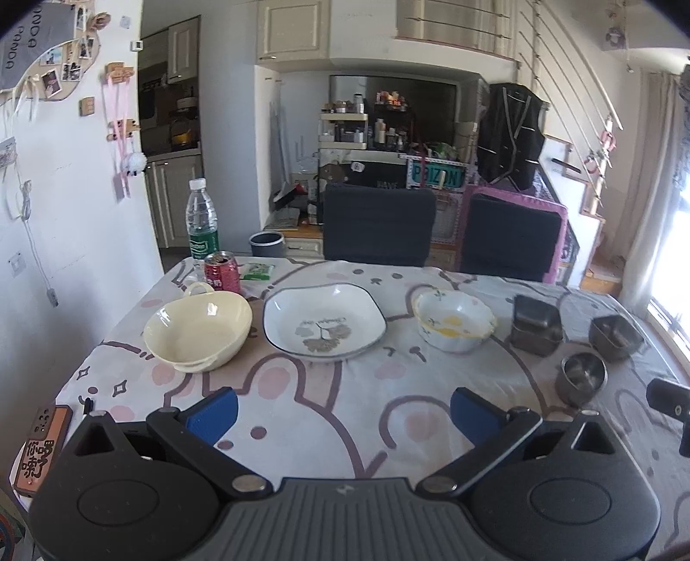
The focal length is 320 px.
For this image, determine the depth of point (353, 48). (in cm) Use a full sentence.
The camera is separated from point (353, 48) by 148.8 centimeters.
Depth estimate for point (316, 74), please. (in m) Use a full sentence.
The camera is separated from point (316, 74) by 2.004 meters.
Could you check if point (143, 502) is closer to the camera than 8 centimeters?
yes
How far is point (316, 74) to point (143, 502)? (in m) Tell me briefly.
Straight-line distance, point (316, 74) to point (143, 502): 2.745 meters.
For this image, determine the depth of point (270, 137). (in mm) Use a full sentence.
The estimated depth of point (270, 137) from the camera is 2163 millimeters.
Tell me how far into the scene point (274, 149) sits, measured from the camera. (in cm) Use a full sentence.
Point (274, 149) has a depth from the camera of 227.1 centimeters.
